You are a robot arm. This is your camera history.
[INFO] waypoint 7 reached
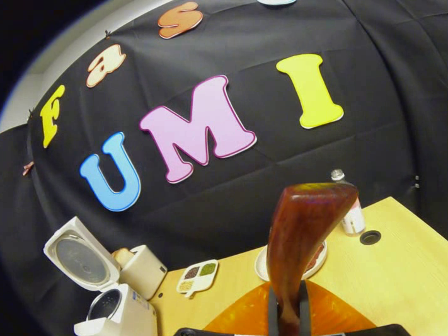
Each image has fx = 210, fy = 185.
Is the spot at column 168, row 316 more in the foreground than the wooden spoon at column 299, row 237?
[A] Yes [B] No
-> B
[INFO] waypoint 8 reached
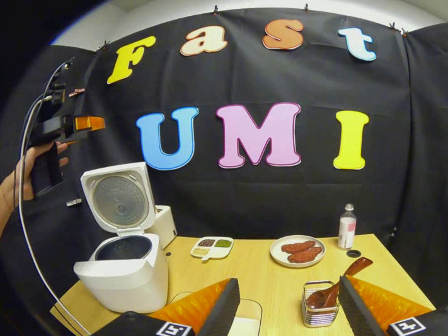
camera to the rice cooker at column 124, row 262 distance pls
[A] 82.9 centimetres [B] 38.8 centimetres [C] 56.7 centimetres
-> B
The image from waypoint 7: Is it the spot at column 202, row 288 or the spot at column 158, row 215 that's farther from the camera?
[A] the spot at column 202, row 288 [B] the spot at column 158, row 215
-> B
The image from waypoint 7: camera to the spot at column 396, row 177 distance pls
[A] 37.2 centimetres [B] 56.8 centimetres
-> B
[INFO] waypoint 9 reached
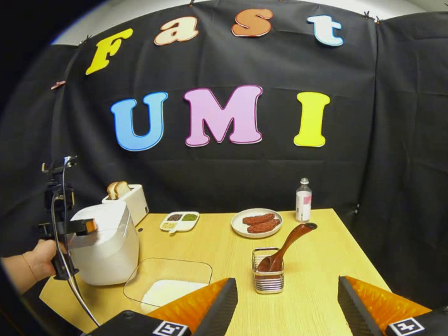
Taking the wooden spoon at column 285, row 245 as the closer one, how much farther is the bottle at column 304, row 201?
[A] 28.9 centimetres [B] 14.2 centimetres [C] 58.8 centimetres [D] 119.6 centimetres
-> A
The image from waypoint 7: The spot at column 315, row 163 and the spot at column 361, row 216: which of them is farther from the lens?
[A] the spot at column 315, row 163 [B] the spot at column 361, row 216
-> A
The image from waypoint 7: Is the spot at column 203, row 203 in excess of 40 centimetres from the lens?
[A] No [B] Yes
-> B
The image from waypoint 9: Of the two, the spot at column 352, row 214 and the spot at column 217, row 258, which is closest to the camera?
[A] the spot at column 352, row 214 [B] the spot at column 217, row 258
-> B
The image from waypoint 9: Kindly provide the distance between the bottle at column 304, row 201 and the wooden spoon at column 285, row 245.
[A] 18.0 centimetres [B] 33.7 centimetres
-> B
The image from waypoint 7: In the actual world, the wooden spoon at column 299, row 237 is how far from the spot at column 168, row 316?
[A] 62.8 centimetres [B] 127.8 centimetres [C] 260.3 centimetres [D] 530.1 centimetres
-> A
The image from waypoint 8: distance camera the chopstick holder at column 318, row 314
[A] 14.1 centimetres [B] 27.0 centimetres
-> B
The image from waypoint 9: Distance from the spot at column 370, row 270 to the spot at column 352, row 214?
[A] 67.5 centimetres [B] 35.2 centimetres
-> A
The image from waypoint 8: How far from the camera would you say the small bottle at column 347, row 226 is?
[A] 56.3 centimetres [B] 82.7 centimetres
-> A
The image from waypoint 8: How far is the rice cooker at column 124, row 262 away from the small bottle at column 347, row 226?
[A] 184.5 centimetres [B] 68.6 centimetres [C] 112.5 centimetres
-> B
